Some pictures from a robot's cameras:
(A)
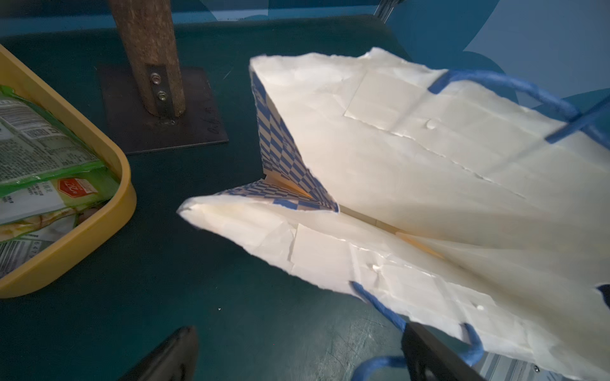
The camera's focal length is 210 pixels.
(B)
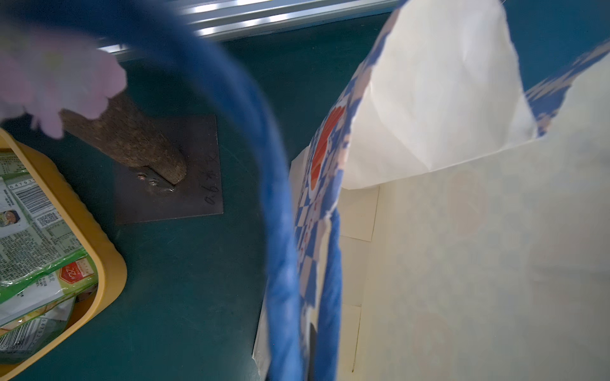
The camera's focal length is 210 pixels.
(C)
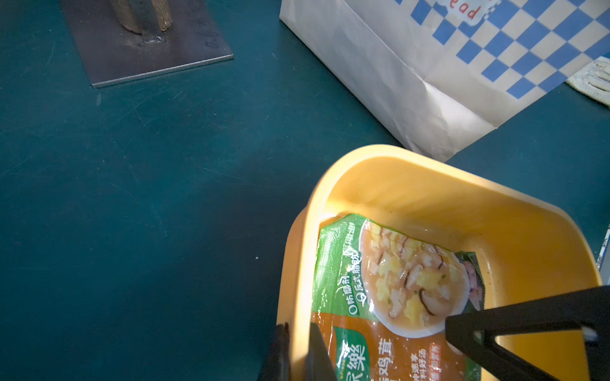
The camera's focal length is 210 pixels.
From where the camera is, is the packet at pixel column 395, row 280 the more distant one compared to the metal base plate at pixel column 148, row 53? no
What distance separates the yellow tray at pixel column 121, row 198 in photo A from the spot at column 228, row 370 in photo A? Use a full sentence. The estimated distance from the spot at column 228, row 370 in photo A to the yellow tray at pixel column 121, row 198 in photo A is 19.1 cm.
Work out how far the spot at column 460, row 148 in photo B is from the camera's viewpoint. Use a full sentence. The distance from the camera to the spot at column 460, row 148 in photo B is 8.6 cm.
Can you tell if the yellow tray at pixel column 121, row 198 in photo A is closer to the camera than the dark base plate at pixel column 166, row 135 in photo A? yes
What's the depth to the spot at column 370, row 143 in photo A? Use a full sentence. The range from the camera to the spot at column 370, row 143 in photo A is 16.4 cm.
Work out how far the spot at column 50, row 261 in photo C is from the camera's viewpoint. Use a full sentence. Looking through the camera, the spot at column 50, row 261 in photo C is about 15.3 cm away.
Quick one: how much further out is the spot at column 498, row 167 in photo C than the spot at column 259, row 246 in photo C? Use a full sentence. Subtracting the depth of the spot at column 259, row 246 in photo C from that of the spot at column 498, row 167 in photo C gives 8.7 cm.
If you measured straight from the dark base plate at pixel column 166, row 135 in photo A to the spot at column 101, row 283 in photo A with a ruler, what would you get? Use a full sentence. Measured in 3D, the distance from the dark base plate at pixel column 166, row 135 in photo A to the spot at column 101, row 283 in photo A is 17.6 cm.
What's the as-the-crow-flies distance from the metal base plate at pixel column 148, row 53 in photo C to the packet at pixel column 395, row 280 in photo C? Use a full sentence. Measured in 3D, the distance from the metal base plate at pixel column 148, row 53 in photo C to the packet at pixel column 395, row 280 in photo C is 29.7 cm.
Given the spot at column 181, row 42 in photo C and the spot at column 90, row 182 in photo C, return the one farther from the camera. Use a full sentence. Between the spot at column 181, row 42 in photo C and the spot at column 90, row 182 in photo C, the more distant from the lens is the spot at column 181, row 42 in photo C.
